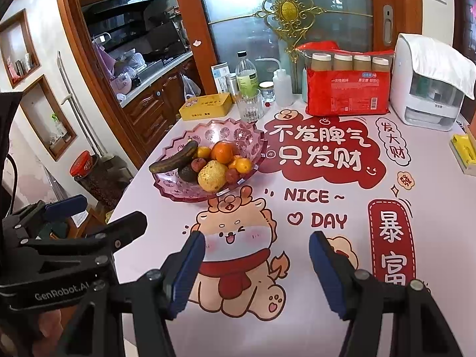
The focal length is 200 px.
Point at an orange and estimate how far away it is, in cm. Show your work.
Position in the image: (222, 151)
Edge pixels: (219, 162), (226, 141)
Size in the image = √((226 − 219)² + (162 − 141)²) = 22 px
Physical size ≈ 4.6 cm
Distance = focal length × physical size / size in the image = 200 × 4.6 / 22 = 41.8 cm
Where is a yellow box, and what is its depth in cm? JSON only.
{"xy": [207, 106], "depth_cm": 66.1}
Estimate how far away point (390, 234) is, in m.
0.317
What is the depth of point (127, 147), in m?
1.193
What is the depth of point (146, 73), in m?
1.319
